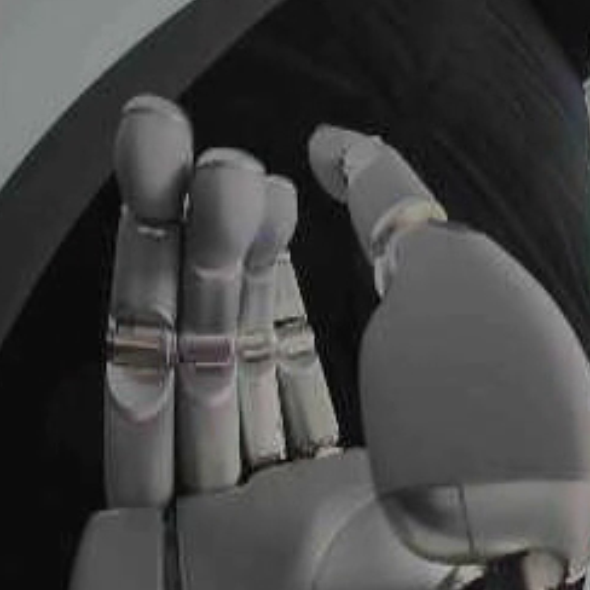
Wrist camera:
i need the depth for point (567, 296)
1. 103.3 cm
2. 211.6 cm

1.

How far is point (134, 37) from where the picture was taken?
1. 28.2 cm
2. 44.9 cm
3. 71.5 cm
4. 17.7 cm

4.

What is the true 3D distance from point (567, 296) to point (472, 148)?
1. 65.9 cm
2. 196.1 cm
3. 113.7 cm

1.

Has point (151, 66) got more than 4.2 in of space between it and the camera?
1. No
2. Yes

2.

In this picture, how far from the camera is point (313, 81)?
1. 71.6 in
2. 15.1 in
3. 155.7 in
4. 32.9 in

4.

